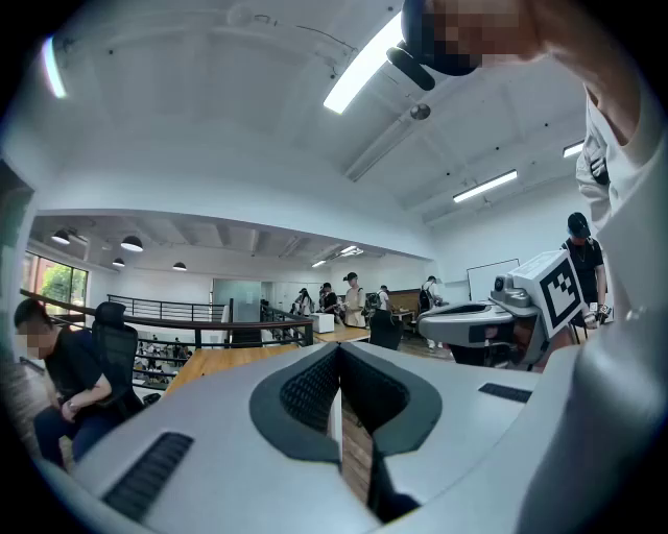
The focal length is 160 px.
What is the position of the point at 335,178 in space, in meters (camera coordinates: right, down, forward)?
(0.013, -1.511, 2.540)

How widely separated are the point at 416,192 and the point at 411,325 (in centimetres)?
351.0

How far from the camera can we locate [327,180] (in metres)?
2.43

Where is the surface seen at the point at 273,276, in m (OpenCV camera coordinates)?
(-2.464, 0.459, 6.149)

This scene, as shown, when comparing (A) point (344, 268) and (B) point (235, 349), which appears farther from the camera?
(A) point (344, 268)

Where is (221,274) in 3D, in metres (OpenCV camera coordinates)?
(-4.331, 0.354, 5.303)

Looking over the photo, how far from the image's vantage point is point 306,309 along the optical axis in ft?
15.05

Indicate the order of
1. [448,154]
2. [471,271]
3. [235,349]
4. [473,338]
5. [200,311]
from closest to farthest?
[473,338], [235,349], [448,154], [471,271], [200,311]

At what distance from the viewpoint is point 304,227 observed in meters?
2.04

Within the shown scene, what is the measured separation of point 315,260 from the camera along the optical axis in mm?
5874

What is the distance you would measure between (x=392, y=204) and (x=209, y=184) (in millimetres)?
3340

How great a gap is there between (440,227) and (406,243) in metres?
1.56

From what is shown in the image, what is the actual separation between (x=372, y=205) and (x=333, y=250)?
2857 mm

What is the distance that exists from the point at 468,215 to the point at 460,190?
0.79 m

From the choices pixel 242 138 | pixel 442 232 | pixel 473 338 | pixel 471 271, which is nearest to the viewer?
pixel 473 338

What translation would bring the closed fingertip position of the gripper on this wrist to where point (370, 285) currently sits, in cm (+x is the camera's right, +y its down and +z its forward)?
(123.6, 64.3, 537.1)

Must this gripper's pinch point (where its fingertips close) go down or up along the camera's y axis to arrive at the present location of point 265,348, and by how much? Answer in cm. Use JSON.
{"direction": "down", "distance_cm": 76.9}

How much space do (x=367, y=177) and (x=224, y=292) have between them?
6642 millimetres

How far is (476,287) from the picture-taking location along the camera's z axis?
2878 millimetres

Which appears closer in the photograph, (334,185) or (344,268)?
(334,185)

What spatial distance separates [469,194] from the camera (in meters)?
2.10

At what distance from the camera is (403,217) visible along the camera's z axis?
11.122ft

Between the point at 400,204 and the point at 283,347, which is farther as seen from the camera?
the point at 400,204

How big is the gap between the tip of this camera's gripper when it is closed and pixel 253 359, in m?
1.39

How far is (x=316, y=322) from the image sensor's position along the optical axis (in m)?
2.23

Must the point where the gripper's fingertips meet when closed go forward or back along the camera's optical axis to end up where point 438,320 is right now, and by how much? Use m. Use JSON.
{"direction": "forward", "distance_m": 0.038}

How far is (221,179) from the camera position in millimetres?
1577
